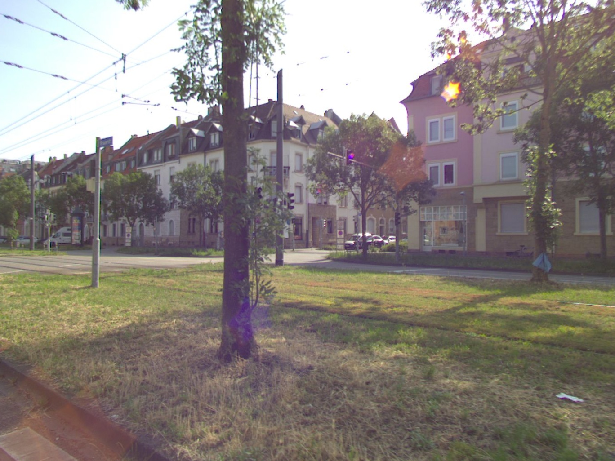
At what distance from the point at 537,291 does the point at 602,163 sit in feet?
41.0

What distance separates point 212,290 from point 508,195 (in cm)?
2675

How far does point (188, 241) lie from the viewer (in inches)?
2234

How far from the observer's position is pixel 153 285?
12481 mm

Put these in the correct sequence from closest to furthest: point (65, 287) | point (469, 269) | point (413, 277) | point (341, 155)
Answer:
point (65, 287), point (413, 277), point (469, 269), point (341, 155)

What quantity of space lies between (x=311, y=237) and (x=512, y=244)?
2485 centimetres

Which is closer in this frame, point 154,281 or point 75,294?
point 75,294

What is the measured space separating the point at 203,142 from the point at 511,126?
3679 centimetres

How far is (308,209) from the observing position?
5125 centimetres

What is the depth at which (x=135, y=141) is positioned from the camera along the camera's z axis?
77.7 meters

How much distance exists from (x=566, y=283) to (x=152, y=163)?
194ft

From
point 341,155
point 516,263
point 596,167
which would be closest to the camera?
point 596,167

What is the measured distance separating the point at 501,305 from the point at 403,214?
6095cm

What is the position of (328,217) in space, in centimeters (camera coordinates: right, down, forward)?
(251, -149, 5423)

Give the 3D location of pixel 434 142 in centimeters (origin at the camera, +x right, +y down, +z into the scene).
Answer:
(1002, -685, 3646)

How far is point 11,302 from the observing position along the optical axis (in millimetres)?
8695

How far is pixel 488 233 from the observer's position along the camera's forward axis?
110 ft

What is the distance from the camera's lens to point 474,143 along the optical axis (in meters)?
33.4

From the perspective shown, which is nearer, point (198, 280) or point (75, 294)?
point (75, 294)

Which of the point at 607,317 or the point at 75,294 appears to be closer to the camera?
the point at 607,317

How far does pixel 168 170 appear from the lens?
59.9 m

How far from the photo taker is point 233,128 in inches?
157

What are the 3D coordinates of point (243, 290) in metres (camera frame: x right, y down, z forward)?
(-1.62, 1.46, 11.18)
